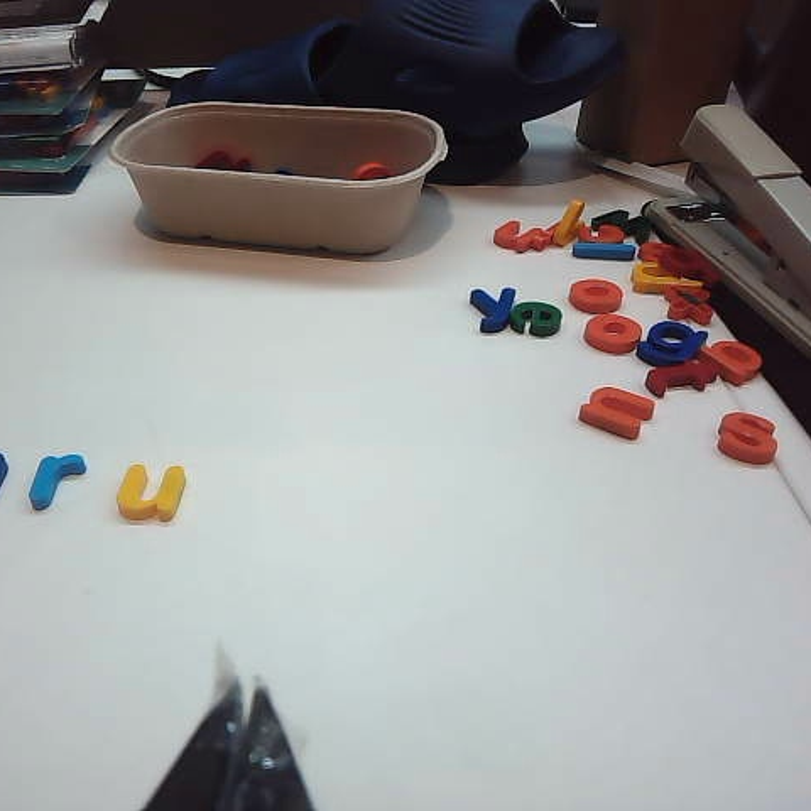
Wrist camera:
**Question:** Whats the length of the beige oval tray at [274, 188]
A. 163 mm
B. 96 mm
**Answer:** A.

